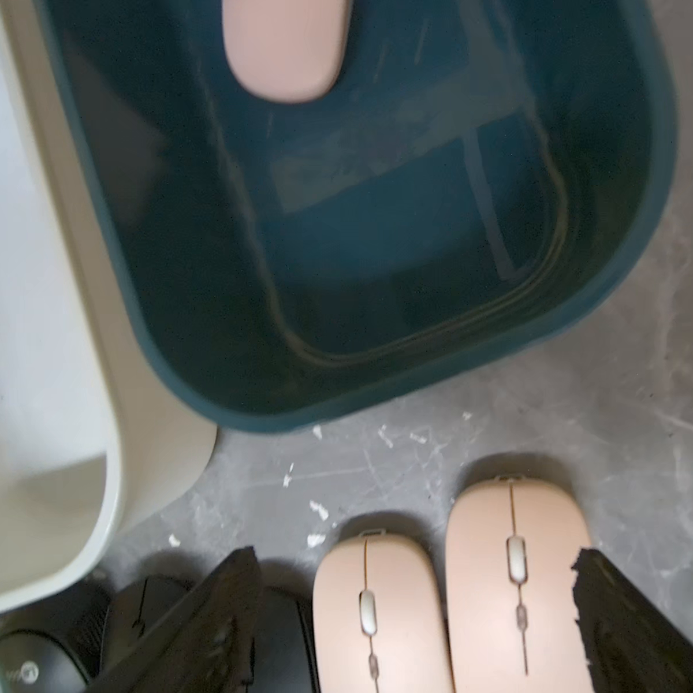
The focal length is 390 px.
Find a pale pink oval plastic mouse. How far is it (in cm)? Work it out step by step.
Pixel: (282, 37)
Edge pixels: (225, 51), (344, 51)
Apparent size = 344 − 225 = 119 px
Real size ≈ 4.9 cm
Depth = focal length × real size ÷ apparent size = 390 × 4.9 ÷ 119 = 16.1 cm
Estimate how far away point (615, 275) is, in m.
0.095
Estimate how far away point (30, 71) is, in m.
0.136
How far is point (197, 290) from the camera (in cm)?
14.6
